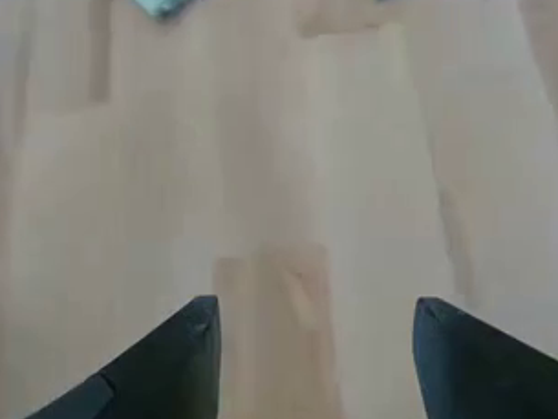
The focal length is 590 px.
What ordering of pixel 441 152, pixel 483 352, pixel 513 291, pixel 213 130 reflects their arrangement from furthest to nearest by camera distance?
pixel 213 130 > pixel 441 152 > pixel 513 291 > pixel 483 352

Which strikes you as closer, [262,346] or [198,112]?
[262,346]

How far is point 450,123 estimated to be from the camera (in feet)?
0.742

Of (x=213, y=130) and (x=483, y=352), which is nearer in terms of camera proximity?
(x=483, y=352)

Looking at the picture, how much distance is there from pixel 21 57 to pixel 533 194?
0.236 meters

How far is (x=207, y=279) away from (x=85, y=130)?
9.2cm

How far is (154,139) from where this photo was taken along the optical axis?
0.250 metres

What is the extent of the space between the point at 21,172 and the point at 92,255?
5.6cm

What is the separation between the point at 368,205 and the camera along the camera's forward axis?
0.723 feet

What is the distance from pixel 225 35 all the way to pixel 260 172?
0.232ft

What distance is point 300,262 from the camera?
21.7 cm

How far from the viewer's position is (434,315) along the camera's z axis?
9.7cm

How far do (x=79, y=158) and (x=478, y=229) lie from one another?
0.541 feet

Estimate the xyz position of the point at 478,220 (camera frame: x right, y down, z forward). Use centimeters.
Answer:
(7.0, 0.4, 21.0)

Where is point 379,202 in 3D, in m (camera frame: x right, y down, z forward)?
(0.037, -0.003, 0.220)

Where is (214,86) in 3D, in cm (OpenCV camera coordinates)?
(-2.7, -5.2, 25.4)

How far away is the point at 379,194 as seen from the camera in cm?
22.1

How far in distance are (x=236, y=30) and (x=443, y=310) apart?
19.4 cm

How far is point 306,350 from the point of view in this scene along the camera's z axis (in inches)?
8.07

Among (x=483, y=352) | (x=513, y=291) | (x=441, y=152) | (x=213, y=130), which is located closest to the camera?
(x=483, y=352)

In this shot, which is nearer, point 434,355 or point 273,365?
point 434,355

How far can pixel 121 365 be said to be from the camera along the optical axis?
76 millimetres

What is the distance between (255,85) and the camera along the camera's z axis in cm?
25.0
